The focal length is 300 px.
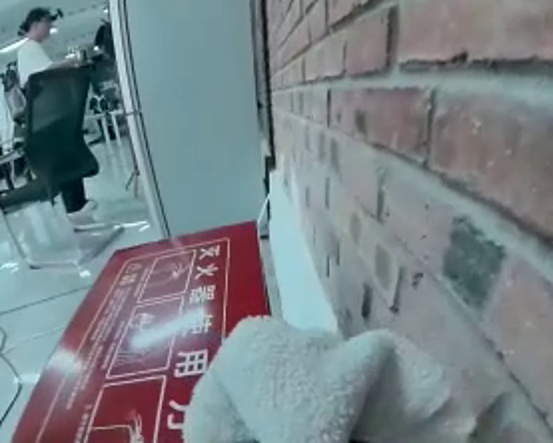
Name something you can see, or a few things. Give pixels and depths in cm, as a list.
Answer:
- white cloth (294,396): 8.4 cm

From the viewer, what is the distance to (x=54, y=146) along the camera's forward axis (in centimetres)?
145.4

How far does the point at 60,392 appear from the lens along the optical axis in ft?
0.555

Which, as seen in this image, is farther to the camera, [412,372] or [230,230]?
[230,230]

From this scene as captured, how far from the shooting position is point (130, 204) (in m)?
2.356

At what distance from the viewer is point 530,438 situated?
8.0cm

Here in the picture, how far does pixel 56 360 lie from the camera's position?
20.2cm

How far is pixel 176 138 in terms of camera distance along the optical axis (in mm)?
1331

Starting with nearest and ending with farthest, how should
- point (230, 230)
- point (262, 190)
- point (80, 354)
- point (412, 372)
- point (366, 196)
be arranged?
point (412, 372) < point (80, 354) < point (366, 196) < point (230, 230) < point (262, 190)

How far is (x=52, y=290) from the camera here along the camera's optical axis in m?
1.299

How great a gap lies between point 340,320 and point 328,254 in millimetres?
110

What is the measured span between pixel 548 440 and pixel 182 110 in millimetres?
1439

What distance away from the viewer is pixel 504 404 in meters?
0.099

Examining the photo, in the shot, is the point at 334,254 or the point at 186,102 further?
the point at 186,102

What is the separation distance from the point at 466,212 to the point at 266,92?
1.417 m

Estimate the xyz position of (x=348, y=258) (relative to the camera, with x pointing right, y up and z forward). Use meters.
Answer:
(0.089, -0.044, 0.365)

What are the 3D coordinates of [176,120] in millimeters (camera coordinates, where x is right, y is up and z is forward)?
(-426, 439, 1306)

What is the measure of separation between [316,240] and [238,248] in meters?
0.281
